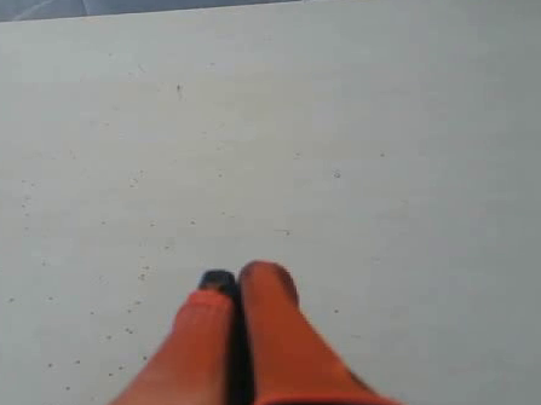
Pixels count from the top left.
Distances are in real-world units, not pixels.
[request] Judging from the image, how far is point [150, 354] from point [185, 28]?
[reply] Approximately 39.9 centimeters.
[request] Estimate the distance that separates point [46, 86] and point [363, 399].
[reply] ~52.4 centimeters
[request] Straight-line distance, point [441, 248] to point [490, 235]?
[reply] It comes to 3.2 centimeters.
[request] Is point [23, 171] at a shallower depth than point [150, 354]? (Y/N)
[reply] N
